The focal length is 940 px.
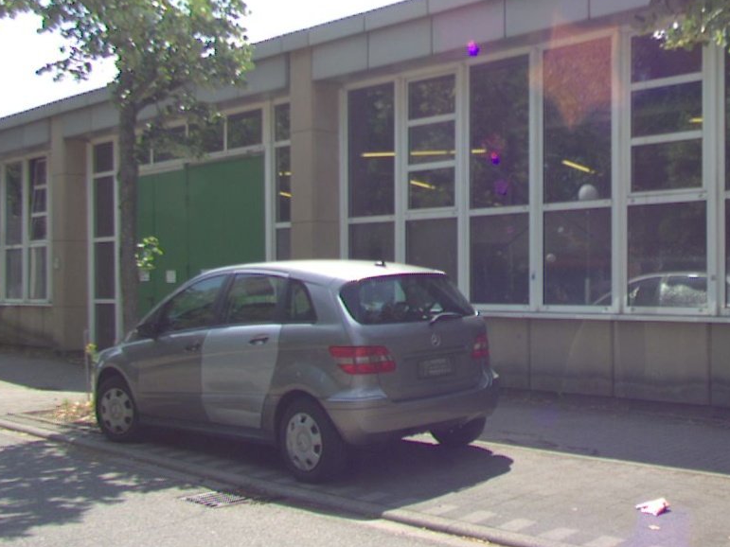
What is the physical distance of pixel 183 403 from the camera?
816 centimetres

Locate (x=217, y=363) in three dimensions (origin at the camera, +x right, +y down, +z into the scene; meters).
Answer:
(-1.13, 0.70, 7.79)

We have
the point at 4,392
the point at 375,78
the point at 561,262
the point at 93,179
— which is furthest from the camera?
the point at 93,179

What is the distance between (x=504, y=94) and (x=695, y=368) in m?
8.23

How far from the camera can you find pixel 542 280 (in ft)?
35.3

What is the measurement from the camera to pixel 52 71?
1044 centimetres

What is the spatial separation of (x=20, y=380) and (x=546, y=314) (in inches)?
395

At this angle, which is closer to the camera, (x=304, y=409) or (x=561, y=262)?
(x=304, y=409)

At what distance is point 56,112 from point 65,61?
8991 millimetres

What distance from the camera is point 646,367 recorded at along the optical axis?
376 inches

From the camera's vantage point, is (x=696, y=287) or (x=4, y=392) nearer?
(x=696, y=287)

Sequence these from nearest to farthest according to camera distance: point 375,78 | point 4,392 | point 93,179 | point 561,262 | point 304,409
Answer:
point 304,409
point 561,262
point 375,78
point 4,392
point 93,179

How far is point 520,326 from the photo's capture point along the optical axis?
1084 centimetres

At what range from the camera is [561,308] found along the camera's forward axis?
1180 centimetres

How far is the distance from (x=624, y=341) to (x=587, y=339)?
0.47 meters

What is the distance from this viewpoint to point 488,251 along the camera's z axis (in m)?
13.7

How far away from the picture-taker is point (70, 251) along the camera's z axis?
62.9 ft

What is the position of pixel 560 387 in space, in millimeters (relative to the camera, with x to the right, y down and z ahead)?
(2203, 1243, 10385)

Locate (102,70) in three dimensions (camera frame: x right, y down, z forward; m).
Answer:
(-3.17, -2.44, 12.29)

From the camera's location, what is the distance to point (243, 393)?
7.58 metres

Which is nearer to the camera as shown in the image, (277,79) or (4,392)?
(277,79)

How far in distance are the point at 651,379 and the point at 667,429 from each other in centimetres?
81

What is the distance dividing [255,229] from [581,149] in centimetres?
1789
